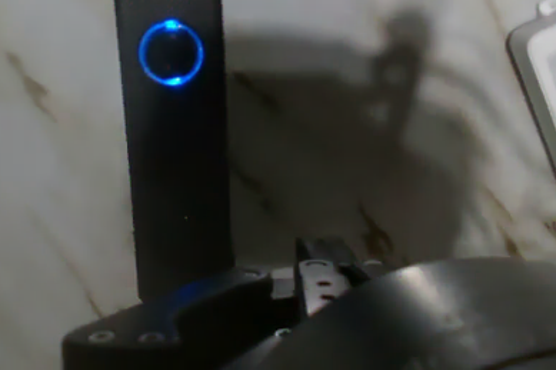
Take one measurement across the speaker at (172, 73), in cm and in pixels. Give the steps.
Physical size ≈ 5.8 cm
Opposite edges: (122, 78), (223, 68)
Apparent size = √((223 - 122)² + (78 - 68)²) = 101 px
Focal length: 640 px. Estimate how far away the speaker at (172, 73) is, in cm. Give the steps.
Distance = focal length · physical size / apparent size = 640 · 5.8 / 101 = 36.8 cm
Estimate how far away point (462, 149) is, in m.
0.423
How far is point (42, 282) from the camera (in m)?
0.467
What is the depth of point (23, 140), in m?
0.440
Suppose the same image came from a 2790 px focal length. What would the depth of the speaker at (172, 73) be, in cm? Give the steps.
Distance = focal length · physical size / apparent size = 2790 · 5.8 / 101 = 160.2 cm
